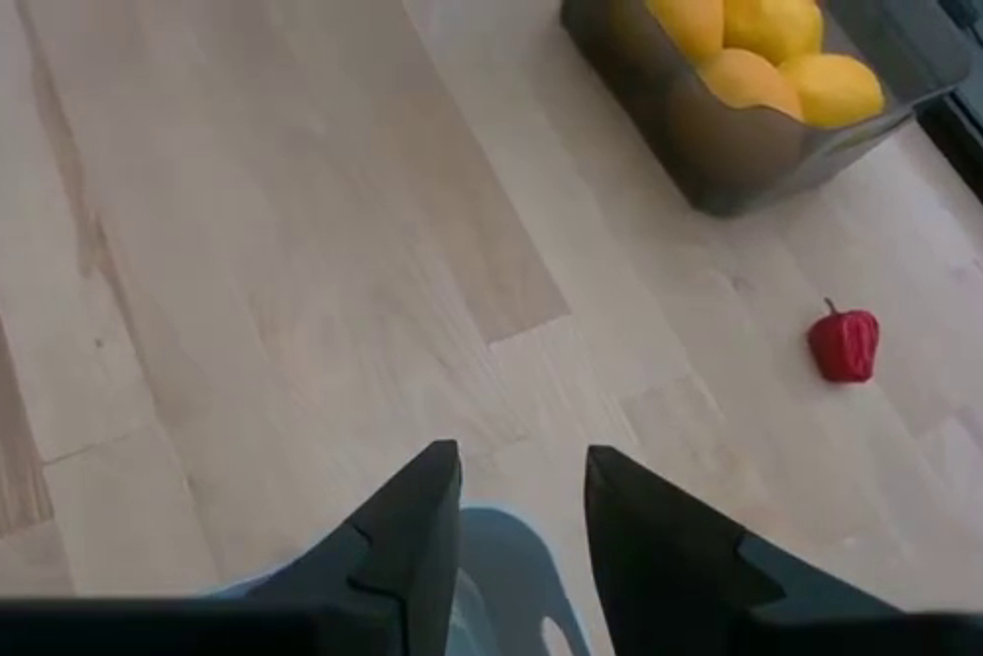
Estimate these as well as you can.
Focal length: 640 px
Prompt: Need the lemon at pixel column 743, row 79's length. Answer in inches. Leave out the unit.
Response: 2.1

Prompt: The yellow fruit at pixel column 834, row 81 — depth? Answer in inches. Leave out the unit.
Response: 13.4

